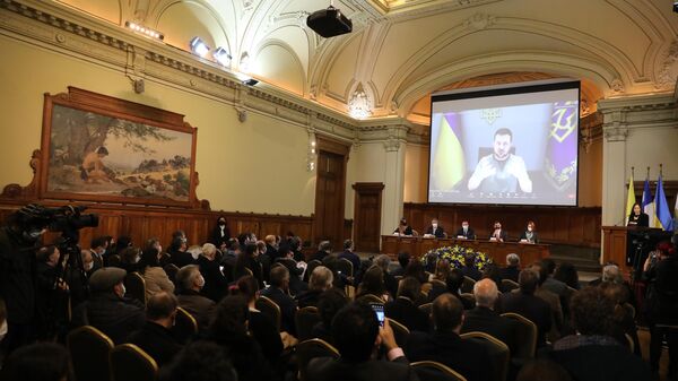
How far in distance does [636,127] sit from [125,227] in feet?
36.8

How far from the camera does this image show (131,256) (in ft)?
15.5

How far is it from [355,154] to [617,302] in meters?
11.5

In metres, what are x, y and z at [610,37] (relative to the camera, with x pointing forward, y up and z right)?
(10.60, 3.52, 6.27)

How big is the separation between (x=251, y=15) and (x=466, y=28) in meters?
5.40

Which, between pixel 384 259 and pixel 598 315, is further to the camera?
pixel 384 259

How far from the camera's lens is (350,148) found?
14.4m

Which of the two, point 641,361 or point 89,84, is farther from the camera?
point 89,84

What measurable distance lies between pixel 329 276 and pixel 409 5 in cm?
937

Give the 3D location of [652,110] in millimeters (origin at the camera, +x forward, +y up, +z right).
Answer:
(10484, 1831, 7156)

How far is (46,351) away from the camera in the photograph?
1.31 m

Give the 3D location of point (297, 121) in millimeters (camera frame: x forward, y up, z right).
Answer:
(12180, 1827, -1093)

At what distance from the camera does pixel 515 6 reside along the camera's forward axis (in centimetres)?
1078

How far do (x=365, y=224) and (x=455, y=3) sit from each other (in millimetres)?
6762

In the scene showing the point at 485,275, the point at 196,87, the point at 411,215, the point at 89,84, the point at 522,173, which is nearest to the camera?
the point at 485,275

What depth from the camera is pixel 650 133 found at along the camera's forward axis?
10555mm

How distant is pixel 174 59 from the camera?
885cm

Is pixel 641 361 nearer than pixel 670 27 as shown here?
Yes

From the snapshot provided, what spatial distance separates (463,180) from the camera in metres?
12.6

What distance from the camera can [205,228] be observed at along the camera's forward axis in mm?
9547

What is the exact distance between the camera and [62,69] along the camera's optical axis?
290 inches

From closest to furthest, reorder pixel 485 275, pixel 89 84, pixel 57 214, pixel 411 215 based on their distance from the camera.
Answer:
pixel 57 214
pixel 485 275
pixel 89 84
pixel 411 215

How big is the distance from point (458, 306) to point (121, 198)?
7.41 meters
